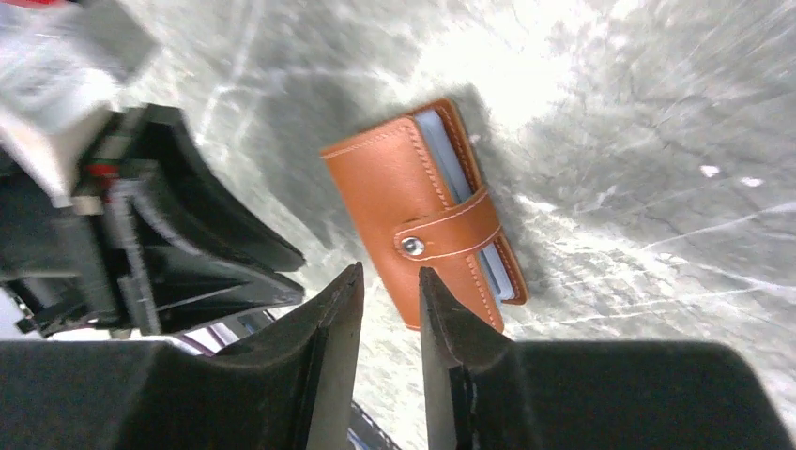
**Question:** Right or left — which way should the gripper go to back away from the grey credit card?
**Answer:** left

**Question:** To reach the grey credit card, which vertical direction in the picture must the brown card holder at 402,206 travel?
**Answer:** up

